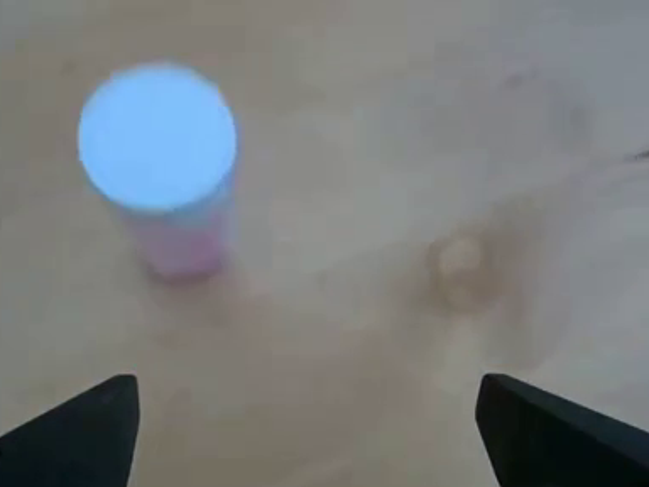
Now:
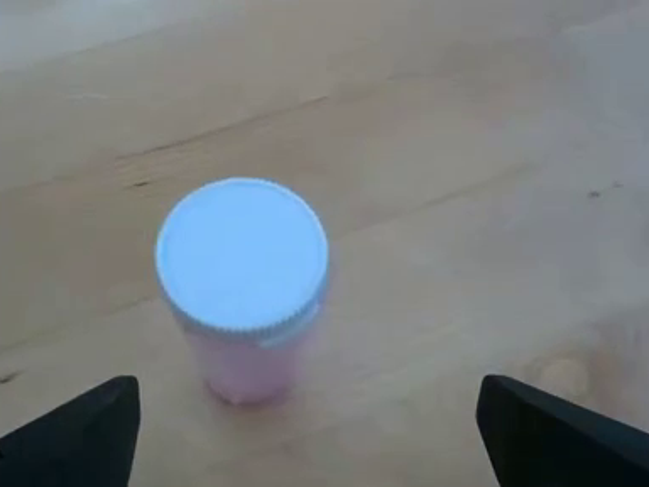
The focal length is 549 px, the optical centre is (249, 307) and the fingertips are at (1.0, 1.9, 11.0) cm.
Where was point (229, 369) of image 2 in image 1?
[153, 248]
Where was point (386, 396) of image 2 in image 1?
[305, 273]
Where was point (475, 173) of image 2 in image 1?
[398, 56]
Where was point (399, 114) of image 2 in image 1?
out of view
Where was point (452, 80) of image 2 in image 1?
out of view
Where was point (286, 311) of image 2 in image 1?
[196, 193]
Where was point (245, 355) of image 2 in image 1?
[166, 234]
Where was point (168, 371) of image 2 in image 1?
[103, 246]
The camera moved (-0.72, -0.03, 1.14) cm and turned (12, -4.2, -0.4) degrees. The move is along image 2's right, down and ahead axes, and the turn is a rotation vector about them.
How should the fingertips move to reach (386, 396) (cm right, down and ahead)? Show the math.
In image 1: (305, 273)
Lens distortion: small
Corrected for the turn = (305, 273) rotated by (-12, 4.2, 0.4) degrees = (347, 389)
Disparity in x = 347 − 386 = -39 px
Pixels from centre = 347 − 249 = 98 px
Depth = (focal length × move right − pixels from centre × move ahead) / disparity = (549 × (-0.72) − 98 × 1.14) / (-39) = (-395.28 − 111.72) / (-39) = -507 / (-39) = 13.0 cm
Right of the camera = (x − centre x) × depth / focal length = (386 − 249) × 13.0 / 549 = 3.2 cm
Down from the camera = (y − centre y) × depth / focal length = (396 − 307) × 13.0 / 549 = 2.1 cm
Offset = (right, down, depth) − fingertips = (3.2, 2.1, 13.0) − (1.0, 1.9, 11.0) = (2.2, 0.2, 2.0) cm
Between the fingers? no
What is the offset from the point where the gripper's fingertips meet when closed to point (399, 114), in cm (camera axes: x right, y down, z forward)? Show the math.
In image 1: out of view, so can't triangulate
Estimated depth ≈ 17.1 cm
Right of the camera = (x − centre x) × depth / focal length = (399 − 249) × 17.1 / 549 = 4.7 cm
Down from the camera = (y − centre y) × depth / focal length = (114 − 307) × 17.1 / 549 = -6.0 cm
Offset = (right, down, depth) − fingertips = (4.7, -6.0, 17.1) − (1.0, 1.9, 11.0) = (3.7, -7.9, 6.1) cm
Between the fingers? no
